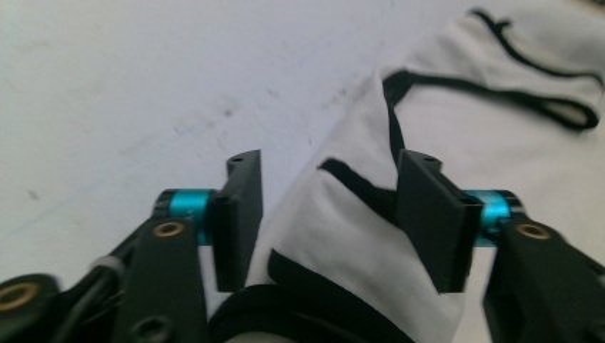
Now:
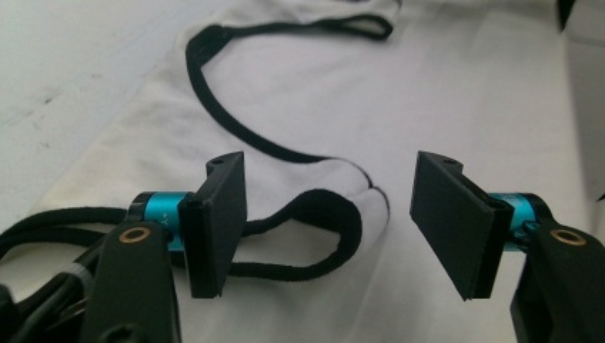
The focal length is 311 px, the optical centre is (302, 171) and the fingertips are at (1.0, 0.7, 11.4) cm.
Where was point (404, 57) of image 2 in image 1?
[601, 158]
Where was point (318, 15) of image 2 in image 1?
[510, 82]
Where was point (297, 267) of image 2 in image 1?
out of view
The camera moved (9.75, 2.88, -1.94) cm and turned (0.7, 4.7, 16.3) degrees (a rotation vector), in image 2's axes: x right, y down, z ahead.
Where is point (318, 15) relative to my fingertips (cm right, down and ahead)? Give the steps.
Same point in image 1: (510, 82)
Lens distortion: small
Without the rotation = (510, 82) rotated by (-0.7, -4.7, -16.3) degrees = (444, 41)
Shift in x = 444 - 318 = 126 px
Pixels from centre = 444 - 302 = 142 px
Depth = (focal length × move right - pixels from centre × move ahead) / shift = (311 × 9.75 - 142 × (-1.94)) / 126 = (3032.25 - (-275.48)) / 126 = 3307.73 / 126 = 26.3 cm
Right of the camera ≈ 1.4 cm
Down from the camera ≈ -13.4 cm
Offset = (right, down, depth) - fingertips = (1.4, -13.4, 26.3) - (1.0, 0.7, 11.4) = (0.4, -14.1, 14.9) cm
Would closing now pinch that exact spot? no
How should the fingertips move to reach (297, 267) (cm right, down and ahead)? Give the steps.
Same point in image 1: out of view, so can't triangulate
Depth by eye ≈ 12.8 cm
Right of the camera = (x - centre x) × depth / focal length = (297 - 302) × 12.8 / 311 = -0.2 cm
Down from the camera = (y - centre y) × depth / focal length = (267 - 171) × 12.8 / 311 = 4.0 cm
Offset = (right, down, depth) - fingertips = (-0.2, 4.0, 12.8) - (1.0, 0.7, 11.4) = (-1.2, 3.3, 1.4) cm
Would closing now pinch that exact spot? no
